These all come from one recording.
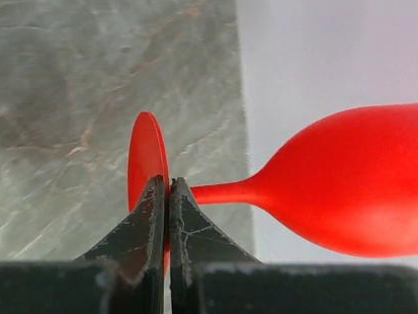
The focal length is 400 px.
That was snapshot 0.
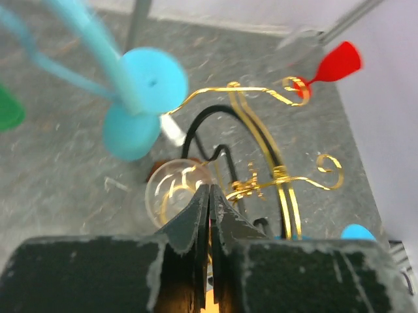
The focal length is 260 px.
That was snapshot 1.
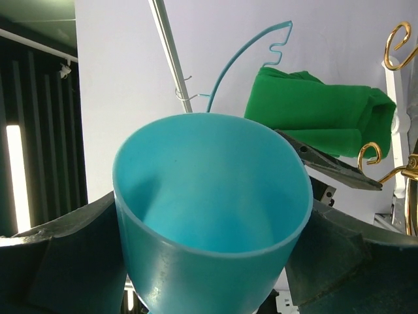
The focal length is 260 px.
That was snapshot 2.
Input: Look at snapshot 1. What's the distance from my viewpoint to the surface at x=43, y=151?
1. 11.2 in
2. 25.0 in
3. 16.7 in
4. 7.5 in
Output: 3
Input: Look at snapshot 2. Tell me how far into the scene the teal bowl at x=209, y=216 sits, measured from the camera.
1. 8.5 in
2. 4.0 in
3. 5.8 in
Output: 3
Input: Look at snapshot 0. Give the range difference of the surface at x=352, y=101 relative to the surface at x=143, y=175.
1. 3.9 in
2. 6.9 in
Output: 2
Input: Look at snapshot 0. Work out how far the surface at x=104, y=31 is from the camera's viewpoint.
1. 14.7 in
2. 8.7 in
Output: 2
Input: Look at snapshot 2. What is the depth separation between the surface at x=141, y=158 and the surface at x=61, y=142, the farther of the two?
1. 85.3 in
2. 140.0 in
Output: 1
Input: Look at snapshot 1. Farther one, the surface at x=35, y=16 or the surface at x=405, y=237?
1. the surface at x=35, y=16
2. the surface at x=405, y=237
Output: 2
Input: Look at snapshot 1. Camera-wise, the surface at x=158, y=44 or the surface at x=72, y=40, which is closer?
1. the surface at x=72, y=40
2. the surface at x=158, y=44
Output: 1
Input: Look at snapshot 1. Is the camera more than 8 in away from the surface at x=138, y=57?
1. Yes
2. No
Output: 1
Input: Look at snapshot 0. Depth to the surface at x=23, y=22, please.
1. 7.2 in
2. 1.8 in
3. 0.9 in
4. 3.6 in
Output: 1
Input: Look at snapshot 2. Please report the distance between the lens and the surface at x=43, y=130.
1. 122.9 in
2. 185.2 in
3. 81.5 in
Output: 3
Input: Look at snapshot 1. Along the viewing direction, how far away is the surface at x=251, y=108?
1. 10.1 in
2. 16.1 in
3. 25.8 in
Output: 3
